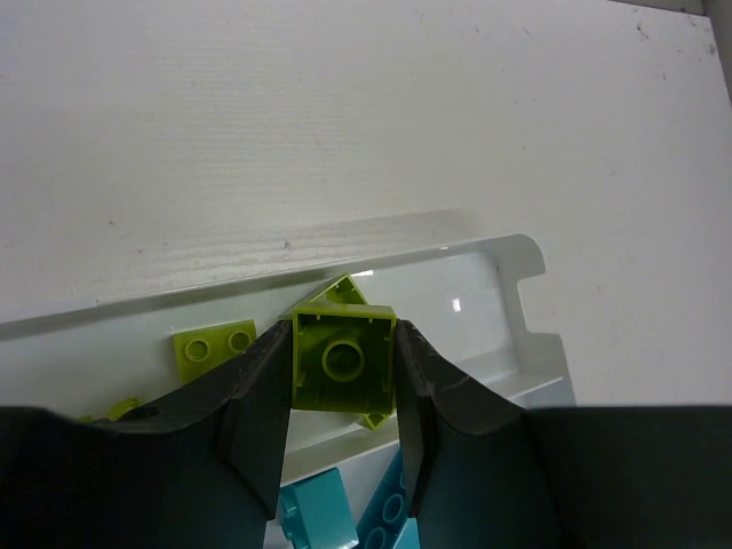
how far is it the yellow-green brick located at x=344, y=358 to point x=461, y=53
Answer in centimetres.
About 22.5 centimetres, straight-line.
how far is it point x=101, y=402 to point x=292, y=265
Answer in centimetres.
About 9.7 centimetres, straight-line.
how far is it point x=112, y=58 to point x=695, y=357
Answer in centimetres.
About 42.1 centimetres, straight-line.
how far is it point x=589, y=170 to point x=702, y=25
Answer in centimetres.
About 23.6 centimetres, straight-line.
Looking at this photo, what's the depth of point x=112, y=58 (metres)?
0.194 metres or so.
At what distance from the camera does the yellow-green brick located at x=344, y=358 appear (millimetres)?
The yellow-green brick located at x=344, y=358 sits about 144 millimetres away.
